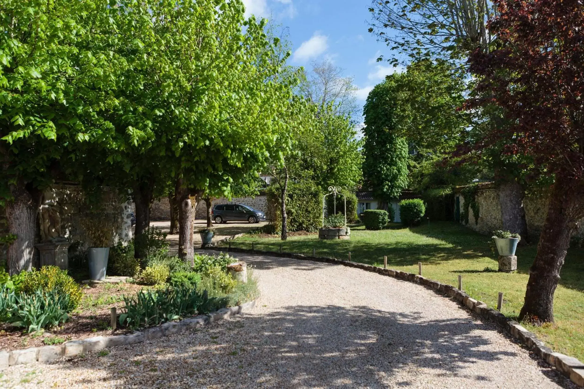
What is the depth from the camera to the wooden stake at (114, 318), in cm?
514.8
